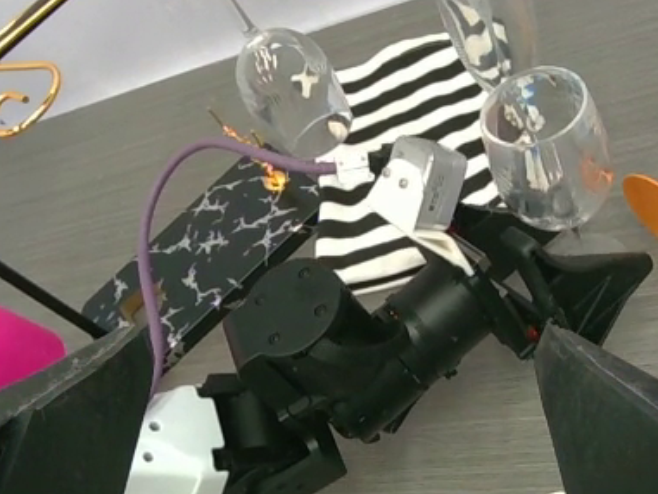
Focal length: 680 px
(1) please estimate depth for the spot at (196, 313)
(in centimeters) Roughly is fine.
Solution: approximately 63 centimeters
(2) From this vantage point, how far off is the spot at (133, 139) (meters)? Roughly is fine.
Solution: approximately 0.88 meters
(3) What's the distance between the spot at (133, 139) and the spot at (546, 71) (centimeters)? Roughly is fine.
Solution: approximately 63 centimeters
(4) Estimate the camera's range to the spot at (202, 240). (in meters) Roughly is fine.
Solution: approximately 0.68 meters
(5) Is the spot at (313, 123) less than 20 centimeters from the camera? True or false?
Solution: false
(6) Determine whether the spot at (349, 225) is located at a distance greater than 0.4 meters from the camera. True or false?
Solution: true
